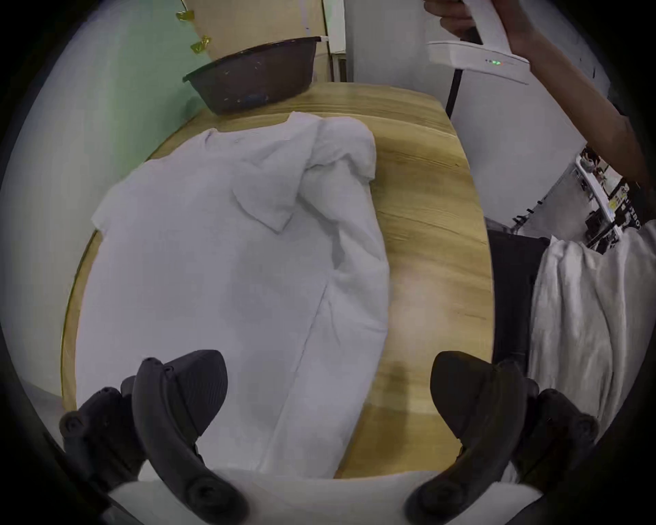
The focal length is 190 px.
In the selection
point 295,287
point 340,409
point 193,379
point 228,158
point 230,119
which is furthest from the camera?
point 230,119

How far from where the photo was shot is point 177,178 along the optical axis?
22.5 cm

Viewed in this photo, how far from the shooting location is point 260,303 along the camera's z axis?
0.446 ft

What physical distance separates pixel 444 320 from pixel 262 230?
0.539 ft

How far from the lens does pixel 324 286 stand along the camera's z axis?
13.8 cm

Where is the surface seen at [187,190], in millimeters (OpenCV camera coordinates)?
(-189, -98, 205)

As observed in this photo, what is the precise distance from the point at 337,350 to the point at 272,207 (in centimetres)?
13.3

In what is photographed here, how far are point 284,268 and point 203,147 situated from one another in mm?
304

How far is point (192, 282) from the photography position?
5.76 inches

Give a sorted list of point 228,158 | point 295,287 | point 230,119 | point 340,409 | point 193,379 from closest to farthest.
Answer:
point 193,379 < point 340,409 < point 295,287 < point 228,158 < point 230,119

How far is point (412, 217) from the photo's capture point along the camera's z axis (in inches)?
6.41

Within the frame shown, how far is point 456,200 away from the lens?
0.17 meters

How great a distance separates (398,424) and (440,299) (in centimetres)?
9.3

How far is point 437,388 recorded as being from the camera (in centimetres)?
6.9

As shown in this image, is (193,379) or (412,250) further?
(412,250)

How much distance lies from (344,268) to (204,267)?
12.3 centimetres

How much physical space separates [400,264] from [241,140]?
0.29 meters

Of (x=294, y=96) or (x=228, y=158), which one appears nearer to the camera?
(x=228, y=158)

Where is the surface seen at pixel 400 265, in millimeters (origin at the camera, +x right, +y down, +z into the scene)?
(55, 1, 143)

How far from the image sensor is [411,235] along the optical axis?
154mm

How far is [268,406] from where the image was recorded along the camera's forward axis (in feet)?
0.34

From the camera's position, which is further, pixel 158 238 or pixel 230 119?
pixel 230 119

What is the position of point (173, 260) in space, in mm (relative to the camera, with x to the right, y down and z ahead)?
(-159, -3, 158)
